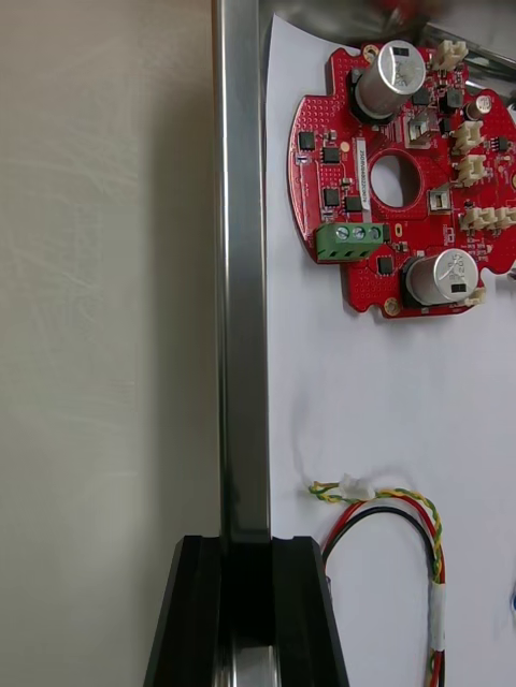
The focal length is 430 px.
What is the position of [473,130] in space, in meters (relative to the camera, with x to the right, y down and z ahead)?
(0.101, -0.096, 0.188)

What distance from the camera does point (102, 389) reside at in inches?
6.69

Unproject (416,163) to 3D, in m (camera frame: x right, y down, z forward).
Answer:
(0.076, -0.081, 0.190)

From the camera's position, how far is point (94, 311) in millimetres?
170

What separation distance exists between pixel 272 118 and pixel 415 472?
0.175 meters

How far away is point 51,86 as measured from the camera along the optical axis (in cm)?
16.7

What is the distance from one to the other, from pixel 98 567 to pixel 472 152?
9.52 inches

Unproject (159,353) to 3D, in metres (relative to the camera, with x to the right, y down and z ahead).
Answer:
(-0.037, 0.004, 0.177)

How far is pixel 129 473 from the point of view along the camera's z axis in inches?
6.75

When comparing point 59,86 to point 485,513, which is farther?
point 485,513

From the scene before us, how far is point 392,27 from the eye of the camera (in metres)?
0.186

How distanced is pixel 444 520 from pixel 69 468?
17.1 cm

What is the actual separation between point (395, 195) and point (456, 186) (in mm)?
29

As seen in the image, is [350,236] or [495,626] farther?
[495,626]

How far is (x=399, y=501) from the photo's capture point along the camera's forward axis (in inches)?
7.83

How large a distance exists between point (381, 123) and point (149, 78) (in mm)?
102

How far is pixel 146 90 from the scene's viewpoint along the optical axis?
0.586 feet

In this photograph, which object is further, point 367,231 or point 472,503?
point 472,503

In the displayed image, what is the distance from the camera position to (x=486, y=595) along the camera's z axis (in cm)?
20.5

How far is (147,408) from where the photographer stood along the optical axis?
175 mm

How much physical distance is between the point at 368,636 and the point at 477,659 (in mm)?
60
